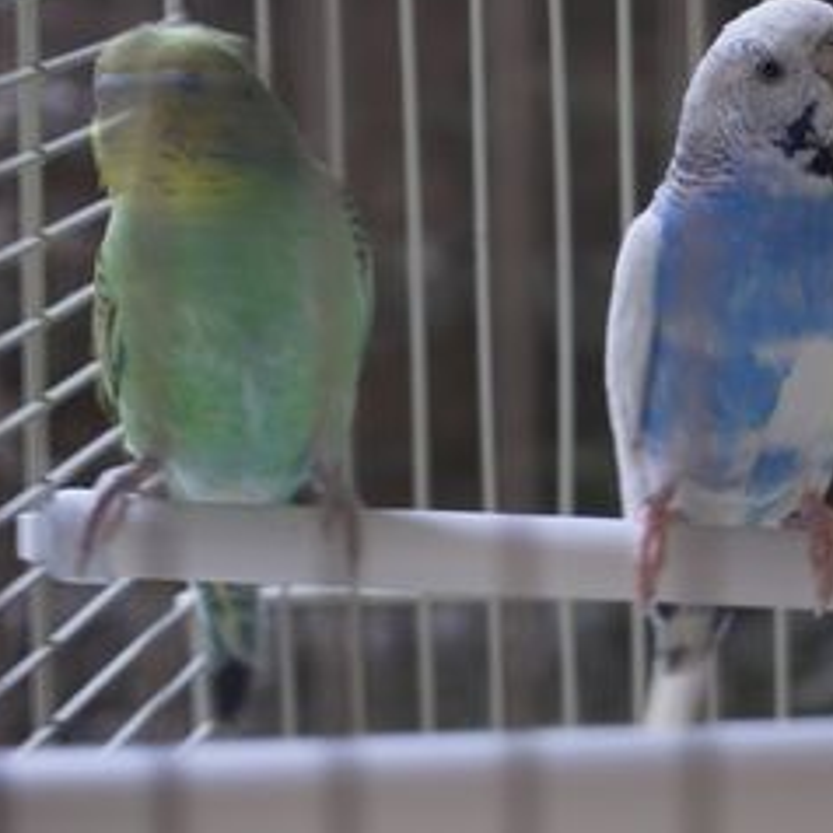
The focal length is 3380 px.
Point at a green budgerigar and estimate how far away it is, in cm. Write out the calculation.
Pixel: (218, 299)
Edges: (190, 26), (239, 705)
Size in the image = sqrt((239 - 190)^2 + (705 - 26)^2) = 681 px
Real size ≈ 14.6 cm
Distance from the camera = focal length * real size / size in the image = 3380 * 14.6 / 681 = 72.5 cm
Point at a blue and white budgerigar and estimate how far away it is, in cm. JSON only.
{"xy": [754, 313], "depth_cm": 72.2}
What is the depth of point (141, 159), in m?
0.71
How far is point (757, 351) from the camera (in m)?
0.72
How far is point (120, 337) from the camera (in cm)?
73.0
